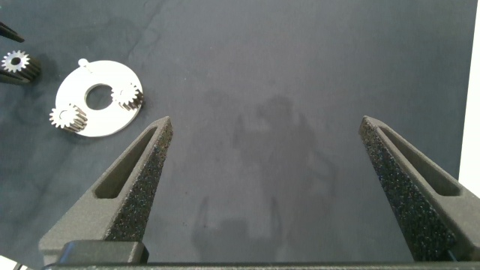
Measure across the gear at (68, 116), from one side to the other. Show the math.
True size ≈ 4.0 cm
Edge pixels: (65, 129), (72, 104)
Size in pixels = √((72 − 65)² + (129 − 104)²) = 26 px
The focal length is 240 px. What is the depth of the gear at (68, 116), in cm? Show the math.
Depth = focal length × true size / size in pixels = 240 × 4.0 / 26 = 36.9 cm
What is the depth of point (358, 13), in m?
0.498
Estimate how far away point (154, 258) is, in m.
0.349
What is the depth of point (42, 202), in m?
0.362
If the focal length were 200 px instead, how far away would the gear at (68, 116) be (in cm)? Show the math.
Depth = focal length × true size / size in pixels = 200 × 4.0 / 26 = 30.8 cm
